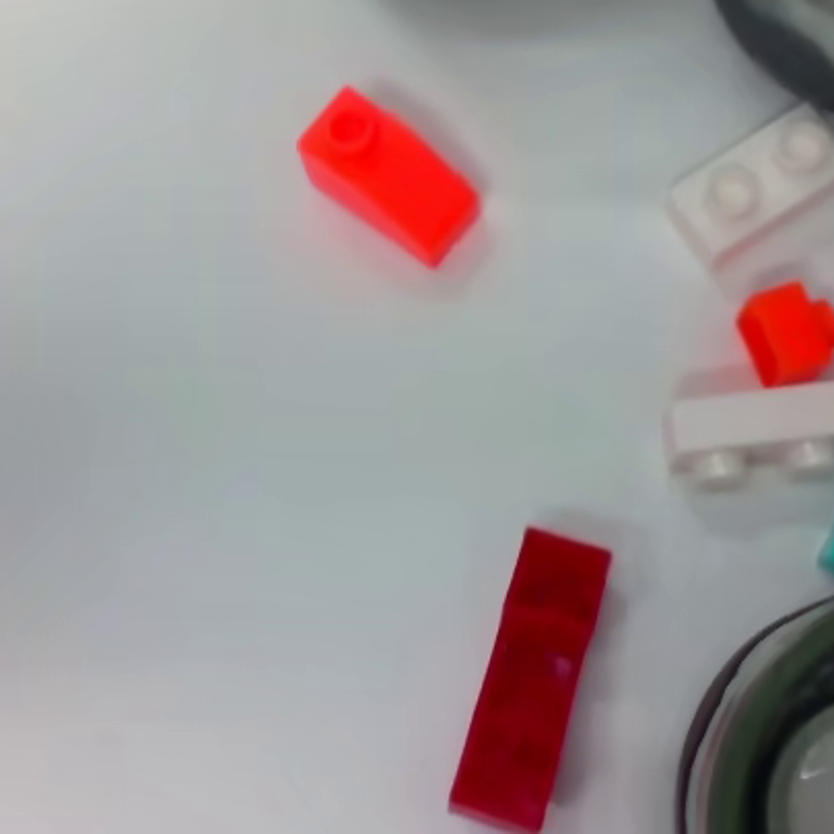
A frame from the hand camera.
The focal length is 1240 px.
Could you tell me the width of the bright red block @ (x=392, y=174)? 2.0 cm
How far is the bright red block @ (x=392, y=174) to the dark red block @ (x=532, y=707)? 10.3 cm
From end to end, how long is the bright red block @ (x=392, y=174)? 3.7 cm
